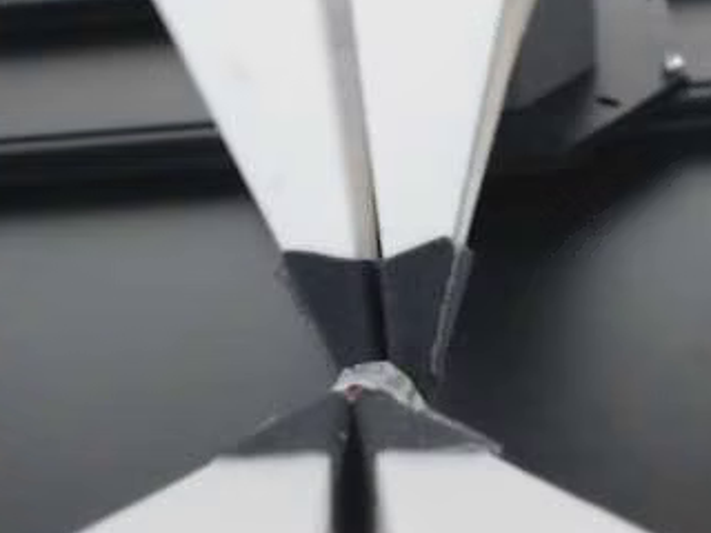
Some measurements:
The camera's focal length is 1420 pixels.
the spot at pixel (481, 347) distance to camera: 0.509 m
lens-to-spot at pixel (172, 411) distance: 0.500 m
farther one between the spot at pixel (109, 138) and the spot at pixel (538, 316): the spot at pixel (109, 138)
lens-to-spot at pixel (521, 334) distance: 0.512 m
nearer to lens (the spot at pixel (476, 312) / the spot at pixel (703, 434)): the spot at pixel (703, 434)
distance between the spot at pixel (481, 347) and the spot at pixel (521, 334): 0.016 m
3D distance between the spot at pixel (109, 138) and the spot at pixel (476, 312): 0.202 m
